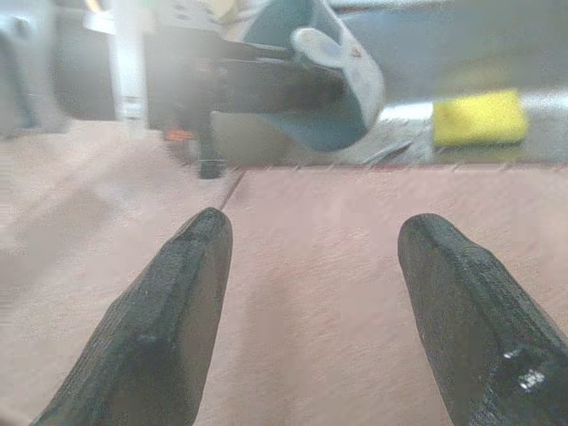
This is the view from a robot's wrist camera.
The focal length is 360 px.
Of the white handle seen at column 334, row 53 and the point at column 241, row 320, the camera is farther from the white handle seen at column 334, row 53.
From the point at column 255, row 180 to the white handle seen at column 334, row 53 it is 87 mm.
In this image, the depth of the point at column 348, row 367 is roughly 112 mm.
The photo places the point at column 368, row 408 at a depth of 102 mm.
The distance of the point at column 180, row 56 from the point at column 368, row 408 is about 151 mm.
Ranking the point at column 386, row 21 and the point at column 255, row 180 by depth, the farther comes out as the point at column 386, row 21.
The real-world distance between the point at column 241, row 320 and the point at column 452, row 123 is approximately 388 mm.
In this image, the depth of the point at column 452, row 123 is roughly 425 mm.
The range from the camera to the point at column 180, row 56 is 156 mm.
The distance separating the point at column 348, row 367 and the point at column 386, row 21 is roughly 416 mm.
